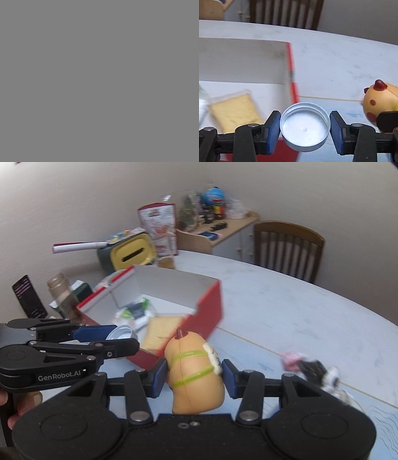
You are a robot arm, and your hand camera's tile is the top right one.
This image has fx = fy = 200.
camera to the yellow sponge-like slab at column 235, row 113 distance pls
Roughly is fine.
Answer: About 34 cm.
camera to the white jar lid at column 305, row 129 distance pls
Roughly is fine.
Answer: About 15 cm.
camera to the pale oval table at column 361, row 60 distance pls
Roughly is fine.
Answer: About 57 cm.
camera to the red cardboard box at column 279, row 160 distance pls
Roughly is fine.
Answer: About 27 cm.
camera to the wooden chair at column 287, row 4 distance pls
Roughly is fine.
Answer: About 119 cm.
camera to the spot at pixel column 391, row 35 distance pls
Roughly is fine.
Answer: About 139 cm.
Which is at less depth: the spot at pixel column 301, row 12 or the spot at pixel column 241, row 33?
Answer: The spot at pixel column 241, row 33.
